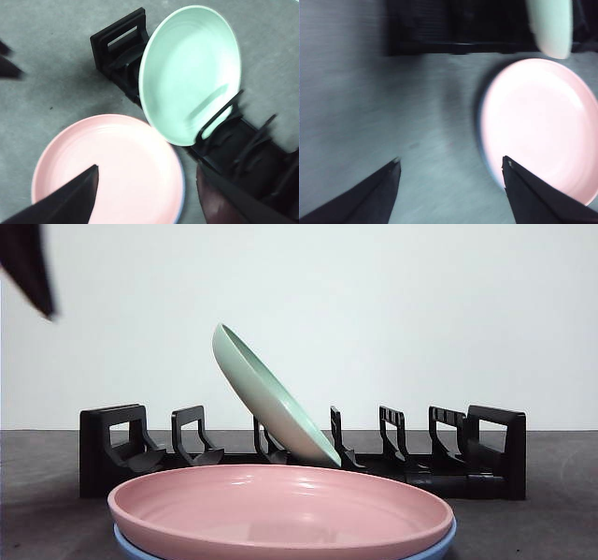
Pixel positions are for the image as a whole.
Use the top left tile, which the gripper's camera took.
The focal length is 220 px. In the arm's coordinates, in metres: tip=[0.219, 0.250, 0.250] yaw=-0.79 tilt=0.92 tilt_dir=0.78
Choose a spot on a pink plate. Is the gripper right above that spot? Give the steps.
Pink plate: at (108, 172)
Where the gripper would land: (146, 221)
Error right in the image ≈ -0.058 m
Error up in the image ≈ 0.065 m
Image right, in the arm's axes = (cos(yaw), sin(yaw)) = (cos(-0.79), sin(-0.79)) = (0.704, -0.710)
Image up, in the arm's axes = (-sin(yaw), cos(yaw)) = (0.710, 0.704)
Move = error right × image right + error up × image up = -0.058 × (0.704, -0.710) + 0.065 × (0.710, 0.704) = (0.005, 0.087) m
New position = tip + move = (0.219, 0.250) + (0.005, 0.087) = (0.224, 0.337) m
Length of the move = √(0.005² + 0.087²) = 0.087 m
Lined up (within 0.02 m)? 0.087 ≥ 0.02, so no
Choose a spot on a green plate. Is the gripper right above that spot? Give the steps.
Green plate: at (190, 74)
Where the gripper would land: (146, 221)
Error right in the image ≈ 0.067 m
Error up in the image ≈ 0.201 m
Image right, in the arm's axes = (cos(yaw), sin(yaw)) = (cos(-0.79), sin(-0.79)) = (0.704, -0.710)
Image up, in the arm's axes = (-sin(yaw), cos(yaw)) = (0.710, 0.704)
Move = error right × image right + error up × image up = 0.067 × (0.704, -0.710) + 0.201 × (0.710, 0.704) = (0.190, 0.094) m
New position = tip + move = (0.219, 0.250) + (0.190, 0.094) = (0.409, 0.344) m
Length of the move = √(0.190² + 0.094²) = 0.212 m
Lined up (within 0.02 m)? 0.212 ≥ 0.02, so no
